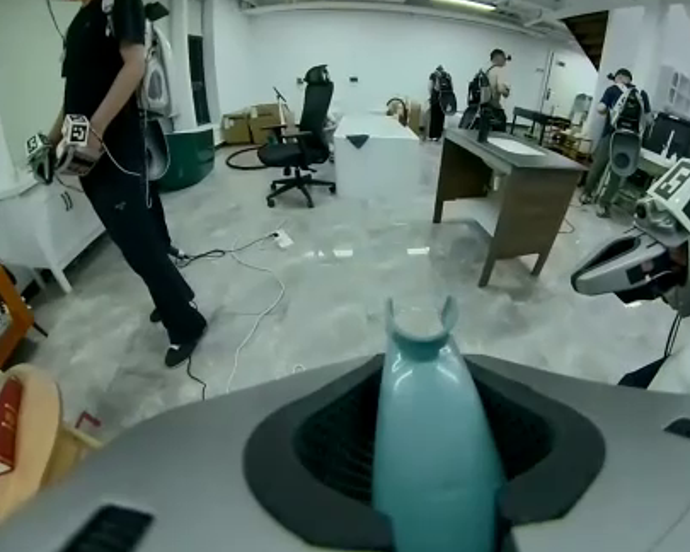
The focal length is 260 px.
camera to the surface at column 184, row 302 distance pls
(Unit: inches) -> 46.2 inches
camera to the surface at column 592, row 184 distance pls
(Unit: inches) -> 68.8 inches
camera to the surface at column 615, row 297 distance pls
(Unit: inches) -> 40.4 inches
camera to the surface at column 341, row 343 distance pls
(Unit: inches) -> 46.2 inches
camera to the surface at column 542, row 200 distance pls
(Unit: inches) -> 37.2 inches
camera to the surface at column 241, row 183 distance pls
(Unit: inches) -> 106.0 inches
